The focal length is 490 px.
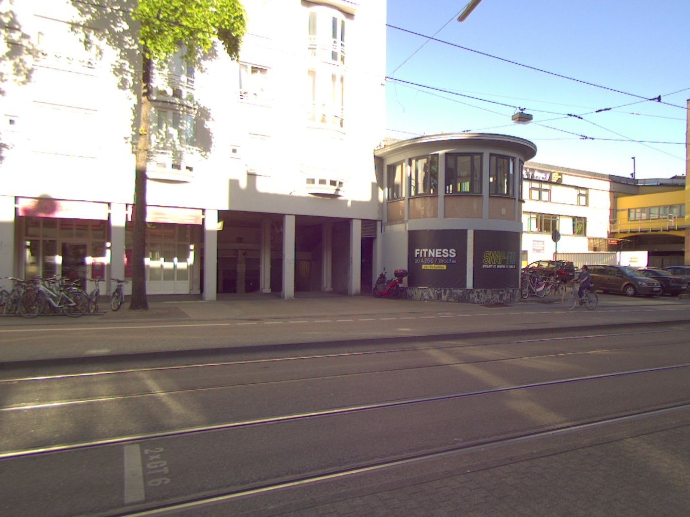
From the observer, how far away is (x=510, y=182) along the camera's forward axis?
68.7 ft

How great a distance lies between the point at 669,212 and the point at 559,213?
10.3m

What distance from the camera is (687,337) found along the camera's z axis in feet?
35.1

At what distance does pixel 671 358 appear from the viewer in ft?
26.9

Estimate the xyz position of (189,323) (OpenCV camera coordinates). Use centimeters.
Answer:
(-382, 154, 1225)

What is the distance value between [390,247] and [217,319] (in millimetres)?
10796

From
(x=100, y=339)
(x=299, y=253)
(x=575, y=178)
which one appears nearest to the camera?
(x=100, y=339)

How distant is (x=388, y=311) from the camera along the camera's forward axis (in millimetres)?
16250

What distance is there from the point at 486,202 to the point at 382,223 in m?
5.04

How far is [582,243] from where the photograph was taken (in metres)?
50.4

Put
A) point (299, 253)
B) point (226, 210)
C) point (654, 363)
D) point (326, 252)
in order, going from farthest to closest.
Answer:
point (299, 253) → point (326, 252) → point (226, 210) → point (654, 363)

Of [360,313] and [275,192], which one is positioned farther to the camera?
[275,192]

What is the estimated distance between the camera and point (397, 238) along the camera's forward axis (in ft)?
72.4

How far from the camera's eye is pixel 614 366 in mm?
7528

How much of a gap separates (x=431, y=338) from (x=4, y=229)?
48.0 feet

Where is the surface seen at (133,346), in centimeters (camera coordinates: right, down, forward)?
(-349, 140, 828)

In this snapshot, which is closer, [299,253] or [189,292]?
[189,292]

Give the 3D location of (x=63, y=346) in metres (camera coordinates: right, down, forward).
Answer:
(-4.59, 1.38, 8.19)

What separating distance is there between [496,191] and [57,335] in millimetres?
16408

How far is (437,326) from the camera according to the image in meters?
11.1

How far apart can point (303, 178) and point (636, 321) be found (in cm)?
1382

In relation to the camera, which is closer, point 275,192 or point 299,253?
point 275,192

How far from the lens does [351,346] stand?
913 cm
